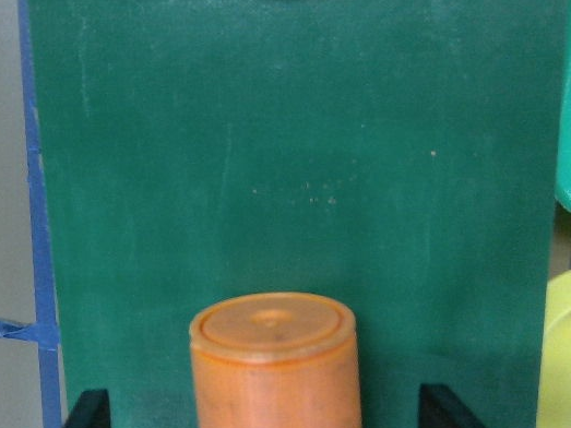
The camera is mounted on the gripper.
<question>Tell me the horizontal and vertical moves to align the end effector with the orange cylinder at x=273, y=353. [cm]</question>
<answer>0.0 cm right, then 2.7 cm up</answer>
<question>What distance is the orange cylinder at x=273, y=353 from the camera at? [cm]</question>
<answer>12.8 cm</answer>
